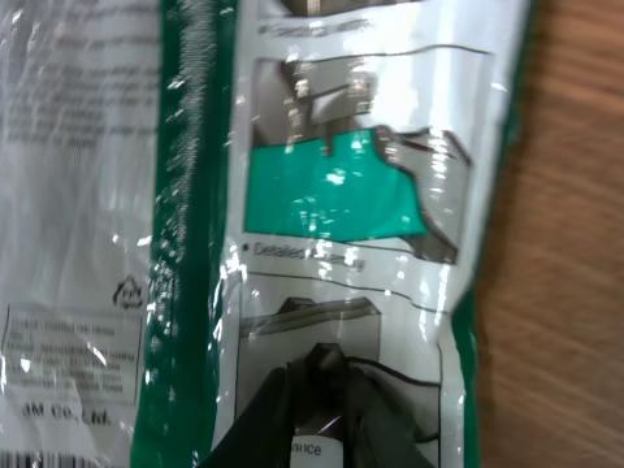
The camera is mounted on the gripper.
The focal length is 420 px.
**between the point at (x=363, y=334) and the point at (x=53, y=412) which is further from camera**
point at (x=53, y=412)

**please estimate depth for the point at (x=289, y=46)
Use centimetres. Round it. Number only.**
9

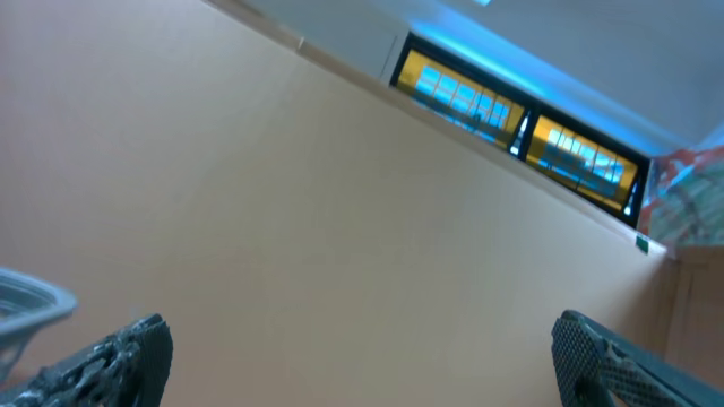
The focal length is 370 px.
**between the point at (x=27, y=126) and the point at (x=467, y=244) which is further from camera**
point at (x=467, y=244)

**please estimate depth for the point at (x=18, y=332)
Use centimetres. Round it. Number only.**
32

